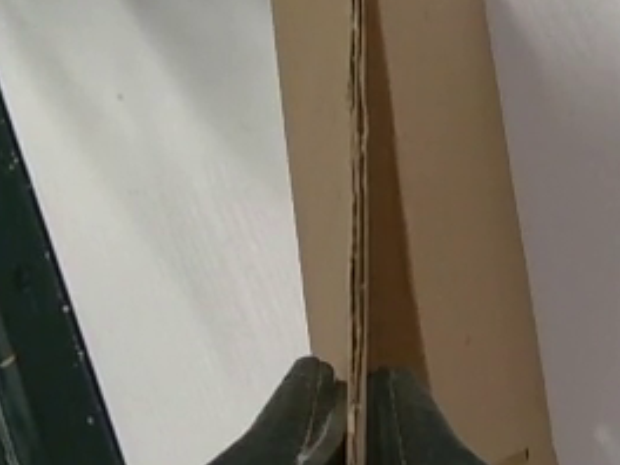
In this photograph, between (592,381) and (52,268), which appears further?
(52,268)

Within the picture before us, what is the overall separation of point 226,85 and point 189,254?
80 mm

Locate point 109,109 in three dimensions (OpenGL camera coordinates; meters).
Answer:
(-0.099, 0.061, -0.466)

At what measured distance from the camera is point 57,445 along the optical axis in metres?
0.463

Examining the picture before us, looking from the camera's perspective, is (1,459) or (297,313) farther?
(1,459)

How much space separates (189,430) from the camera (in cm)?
42.4

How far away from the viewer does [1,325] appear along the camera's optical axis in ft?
1.613

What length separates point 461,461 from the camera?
0.097 meters

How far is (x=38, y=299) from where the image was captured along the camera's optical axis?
0.480 m

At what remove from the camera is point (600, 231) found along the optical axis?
33.1cm

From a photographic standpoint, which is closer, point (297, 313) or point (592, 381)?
point (592, 381)

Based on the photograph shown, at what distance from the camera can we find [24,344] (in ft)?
1.580

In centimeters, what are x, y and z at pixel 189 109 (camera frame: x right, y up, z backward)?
(-5.6, 5.7, -43.9)

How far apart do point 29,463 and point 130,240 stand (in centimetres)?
12.8

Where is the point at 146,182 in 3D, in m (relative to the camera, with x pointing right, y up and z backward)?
(-0.078, 0.024, -0.449)

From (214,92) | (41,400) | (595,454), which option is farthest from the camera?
(41,400)

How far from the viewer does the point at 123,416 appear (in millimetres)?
445

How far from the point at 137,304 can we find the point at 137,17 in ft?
0.460

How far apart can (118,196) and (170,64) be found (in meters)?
0.068

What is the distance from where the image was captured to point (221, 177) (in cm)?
42.5

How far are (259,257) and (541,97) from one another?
14.1cm

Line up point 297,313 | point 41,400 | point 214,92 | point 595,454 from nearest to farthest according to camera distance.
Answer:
point 595,454 → point 297,313 → point 214,92 → point 41,400
